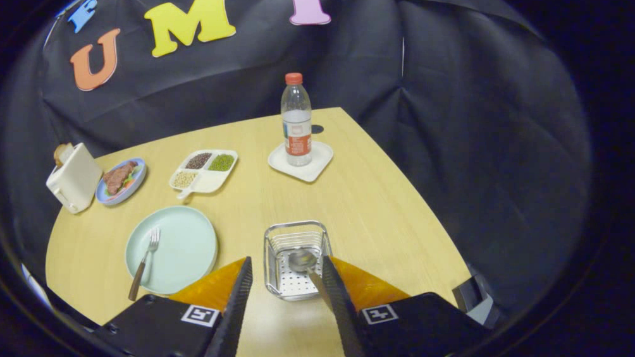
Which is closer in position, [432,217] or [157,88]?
[432,217]

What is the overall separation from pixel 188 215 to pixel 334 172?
0.33m

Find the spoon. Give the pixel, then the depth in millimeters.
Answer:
(303, 261), 272 millimeters

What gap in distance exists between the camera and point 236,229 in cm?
33.7

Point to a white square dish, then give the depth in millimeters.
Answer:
[312, 169], 456 millimeters

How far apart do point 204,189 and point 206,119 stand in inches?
20.40

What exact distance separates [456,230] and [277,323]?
879 millimetres

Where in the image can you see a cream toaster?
(74, 178)

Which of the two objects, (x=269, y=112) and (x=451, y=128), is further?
(x=269, y=112)

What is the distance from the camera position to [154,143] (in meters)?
0.60

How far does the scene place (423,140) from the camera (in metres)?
0.83

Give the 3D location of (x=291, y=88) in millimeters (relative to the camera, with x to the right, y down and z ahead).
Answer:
(-43, -193, 343)

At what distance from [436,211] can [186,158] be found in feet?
3.45

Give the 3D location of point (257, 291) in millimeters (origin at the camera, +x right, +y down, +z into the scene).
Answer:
(-81, 191, 244)

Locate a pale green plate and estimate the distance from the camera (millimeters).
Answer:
(186, 248), 288 millimeters

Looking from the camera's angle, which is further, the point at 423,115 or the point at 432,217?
the point at 423,115

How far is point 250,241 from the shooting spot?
32.0 cm

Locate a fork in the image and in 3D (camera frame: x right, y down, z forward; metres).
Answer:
(145, 261), at (-0.309, 0.184, 0.242)

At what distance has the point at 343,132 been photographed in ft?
1.94

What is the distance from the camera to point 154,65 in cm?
48.1

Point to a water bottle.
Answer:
[296, 120]

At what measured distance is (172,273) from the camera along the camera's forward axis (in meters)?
0.24

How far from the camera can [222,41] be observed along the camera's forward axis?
54.0 cm
